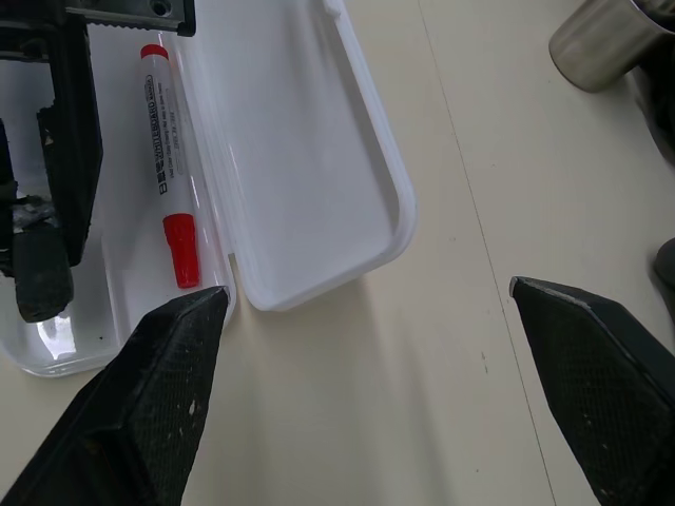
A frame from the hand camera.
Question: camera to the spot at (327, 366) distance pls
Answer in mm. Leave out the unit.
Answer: 199

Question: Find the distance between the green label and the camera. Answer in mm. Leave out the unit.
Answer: green label not found

